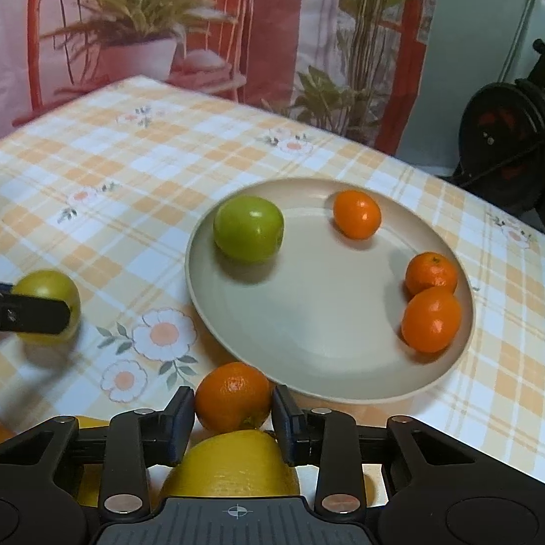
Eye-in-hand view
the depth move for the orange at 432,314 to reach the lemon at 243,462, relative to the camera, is closer
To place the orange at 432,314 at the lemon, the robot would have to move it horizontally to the left in the image.
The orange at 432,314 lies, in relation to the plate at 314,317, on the right side of it in the image.
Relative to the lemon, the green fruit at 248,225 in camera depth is farther.
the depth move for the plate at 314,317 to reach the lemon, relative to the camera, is closer
